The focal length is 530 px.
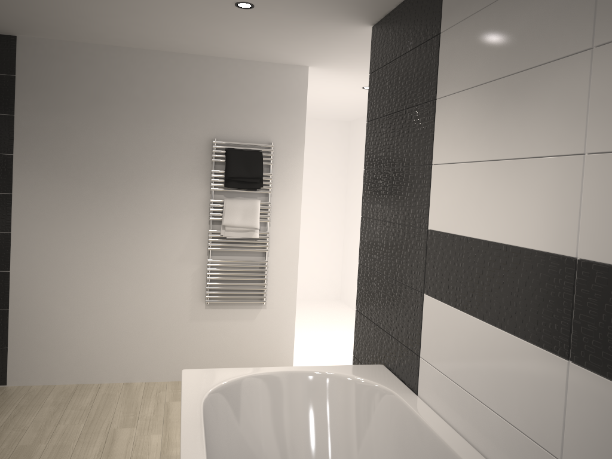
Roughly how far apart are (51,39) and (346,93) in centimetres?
270

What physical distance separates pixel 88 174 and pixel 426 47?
2.67 meters

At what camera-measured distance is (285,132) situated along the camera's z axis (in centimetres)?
422

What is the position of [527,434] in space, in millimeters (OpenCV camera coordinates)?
(666, 670, 1593)

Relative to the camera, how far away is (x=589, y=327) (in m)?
1.37

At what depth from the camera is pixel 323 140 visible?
290 inches

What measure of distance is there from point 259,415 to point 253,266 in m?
1.84

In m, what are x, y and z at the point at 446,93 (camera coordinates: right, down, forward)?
(0.58, -0.49, 2.18)

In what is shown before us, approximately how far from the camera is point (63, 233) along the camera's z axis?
12.8ft

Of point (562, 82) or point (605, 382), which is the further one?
point (562, 82)

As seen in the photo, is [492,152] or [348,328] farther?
[348,328]

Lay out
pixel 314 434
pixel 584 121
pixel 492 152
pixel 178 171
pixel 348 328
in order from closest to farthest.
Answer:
pixel 584 121 < pixel 492 152 < pixel 314 434 < pixel 178 171 < pixel 348 328

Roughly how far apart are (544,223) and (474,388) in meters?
0.68

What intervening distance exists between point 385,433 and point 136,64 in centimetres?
308

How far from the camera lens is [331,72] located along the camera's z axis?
439cm

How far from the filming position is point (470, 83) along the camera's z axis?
200 cm

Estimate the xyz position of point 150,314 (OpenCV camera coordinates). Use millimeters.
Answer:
(-1194, 782, 4062)

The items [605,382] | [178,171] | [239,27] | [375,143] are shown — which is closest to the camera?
[605,382]

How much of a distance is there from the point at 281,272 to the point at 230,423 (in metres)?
2.02

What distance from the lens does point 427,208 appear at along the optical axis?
2.31 meters

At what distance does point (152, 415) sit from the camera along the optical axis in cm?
352

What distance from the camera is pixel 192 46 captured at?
150 inches

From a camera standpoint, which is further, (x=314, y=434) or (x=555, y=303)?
(x=314, y=434)
